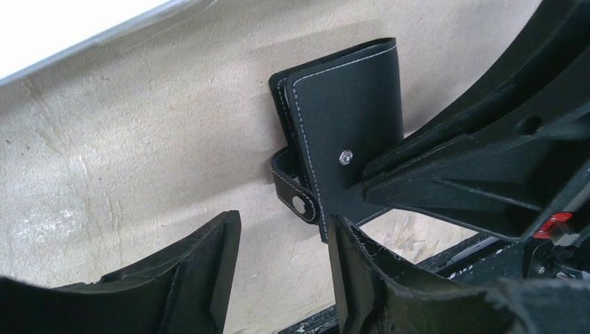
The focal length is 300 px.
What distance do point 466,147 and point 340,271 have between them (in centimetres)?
8.0

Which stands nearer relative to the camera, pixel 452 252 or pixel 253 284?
pixel 253 284

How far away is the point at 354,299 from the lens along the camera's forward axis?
0.087m

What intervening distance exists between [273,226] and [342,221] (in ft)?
0.262

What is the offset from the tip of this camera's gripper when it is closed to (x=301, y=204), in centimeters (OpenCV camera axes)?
(0.9, -0.6, 1.4)

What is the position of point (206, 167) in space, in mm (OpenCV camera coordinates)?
(-51, -1, 164)

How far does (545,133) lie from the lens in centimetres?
11.4

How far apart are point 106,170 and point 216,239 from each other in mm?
79

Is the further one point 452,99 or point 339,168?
point 452,99

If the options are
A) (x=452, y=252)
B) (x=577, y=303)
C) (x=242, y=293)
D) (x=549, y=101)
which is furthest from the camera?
(x=452, y=252)

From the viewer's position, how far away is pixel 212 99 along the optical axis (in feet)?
0.504

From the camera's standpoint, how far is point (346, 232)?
4.38 inches

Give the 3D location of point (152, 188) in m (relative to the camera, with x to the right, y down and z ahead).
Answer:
(-0.077, 0.010, 0.156)

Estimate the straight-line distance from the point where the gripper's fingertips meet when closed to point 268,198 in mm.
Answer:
40

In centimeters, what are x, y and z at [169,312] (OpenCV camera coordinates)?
(-2.9, 3.2, 6.7)

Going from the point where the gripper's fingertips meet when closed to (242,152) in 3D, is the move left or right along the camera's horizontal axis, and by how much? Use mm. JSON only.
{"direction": "left", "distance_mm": 24}

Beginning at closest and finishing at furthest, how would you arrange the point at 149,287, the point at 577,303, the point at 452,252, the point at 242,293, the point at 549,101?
the point at 577,303 < the point at 149,287 < the point at 549,101 < the point at 242,293 < the point at 452,252

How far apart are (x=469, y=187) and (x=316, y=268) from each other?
125mm

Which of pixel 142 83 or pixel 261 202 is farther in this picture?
pixel 261 202

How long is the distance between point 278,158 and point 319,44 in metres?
0.068

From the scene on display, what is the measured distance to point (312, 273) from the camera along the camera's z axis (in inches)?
8.83

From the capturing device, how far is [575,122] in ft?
0.363

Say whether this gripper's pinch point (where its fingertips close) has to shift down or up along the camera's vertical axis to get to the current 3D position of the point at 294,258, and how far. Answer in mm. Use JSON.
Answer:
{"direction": "down", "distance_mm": 39}

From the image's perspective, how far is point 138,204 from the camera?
0.511ft

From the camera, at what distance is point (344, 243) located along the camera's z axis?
0.344 feet

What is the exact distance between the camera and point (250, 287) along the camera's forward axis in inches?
8.05

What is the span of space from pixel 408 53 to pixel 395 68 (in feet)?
0.125
